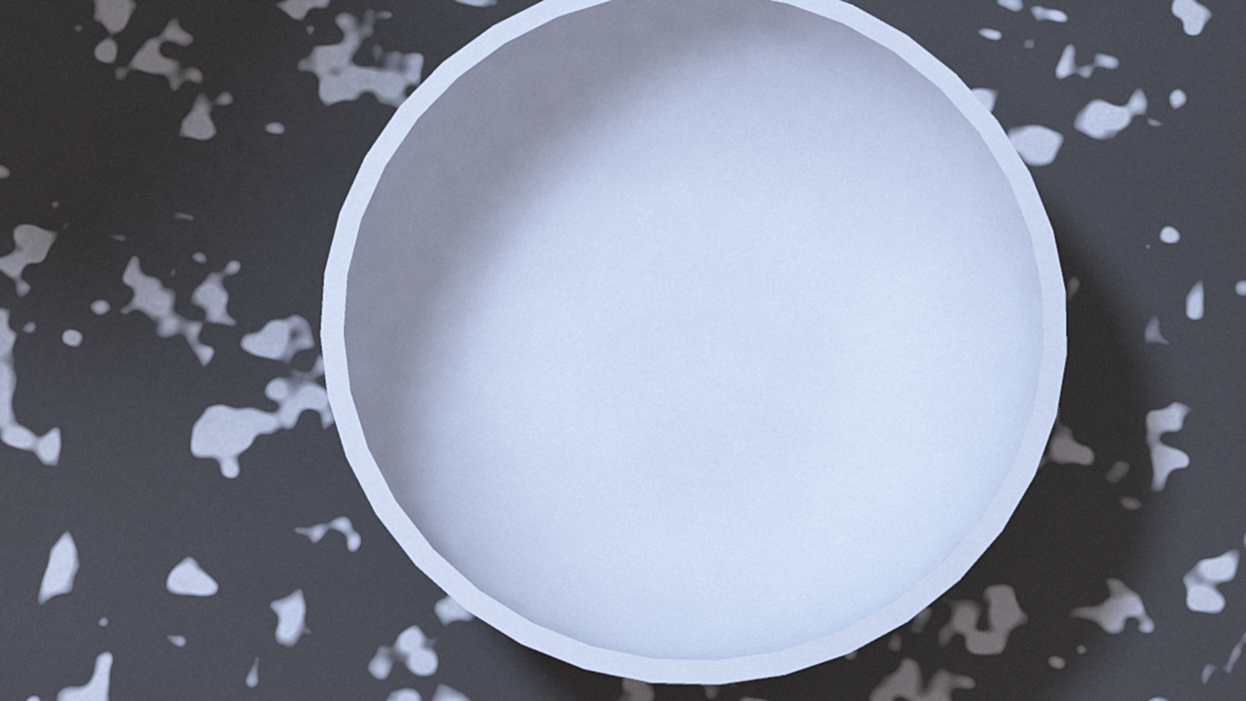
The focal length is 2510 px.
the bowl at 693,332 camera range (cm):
35.9
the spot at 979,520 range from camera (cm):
32.3
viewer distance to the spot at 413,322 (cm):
35.0
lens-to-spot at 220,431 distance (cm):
36.0
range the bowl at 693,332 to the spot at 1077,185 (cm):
6.1
